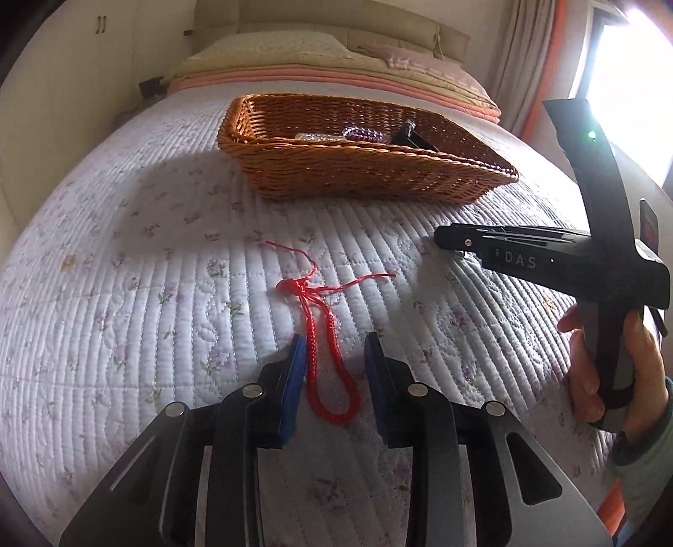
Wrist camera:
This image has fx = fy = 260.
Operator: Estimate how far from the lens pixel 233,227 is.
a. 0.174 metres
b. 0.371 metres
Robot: a
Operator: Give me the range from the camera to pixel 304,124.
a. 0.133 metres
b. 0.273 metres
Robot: b
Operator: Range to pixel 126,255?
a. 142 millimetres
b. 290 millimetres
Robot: a
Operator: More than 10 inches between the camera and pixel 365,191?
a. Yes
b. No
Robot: b
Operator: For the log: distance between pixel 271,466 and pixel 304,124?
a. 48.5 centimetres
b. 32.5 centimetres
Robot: b
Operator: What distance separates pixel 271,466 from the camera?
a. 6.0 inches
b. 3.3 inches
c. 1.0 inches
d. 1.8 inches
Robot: b
